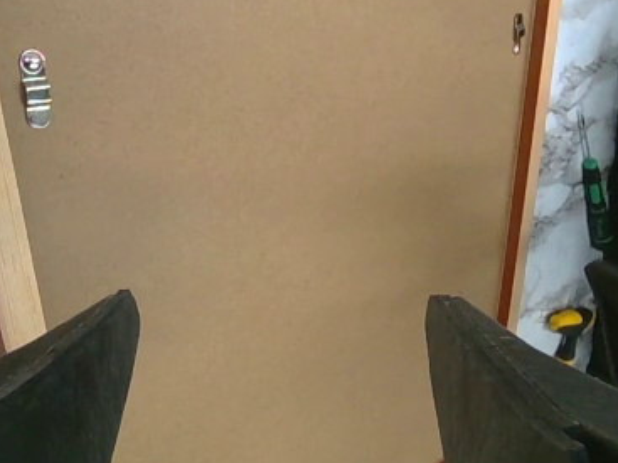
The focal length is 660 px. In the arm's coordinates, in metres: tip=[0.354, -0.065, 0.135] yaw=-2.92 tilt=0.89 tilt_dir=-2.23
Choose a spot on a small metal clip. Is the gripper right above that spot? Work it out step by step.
Small metal clip: pixel (31, 63)
Spot straight below the gripper: (68, 202)
Gap right in the image ≈ -0.008 m
Gap up in the image ≈ 0.047 m
Image right, in the arm's axes = (cos(yaw), sin(yaw)) = (cos(-2.92), sin(-2.92)) = (-0.976, -0.220)
Image up, in the arm's axes = (-sin(yaw), cos(yaw)) = (0.220, -0.976)
Move = gap right × image right + gap up × image up = -0.008 × (-0.976, -0.220) + 0.047 × (0.220, -0.976) = (0.018, -0.044) m
Target = tip + move = (0.354, -0.065) + (0.018, -0.044) = (0.372, -0.109) m
Distance to move = √(0.018² + (-0.044)²) = 0.048 m
Lined up (within 0.02 m)? 0.048 ≥ 0.02, so no
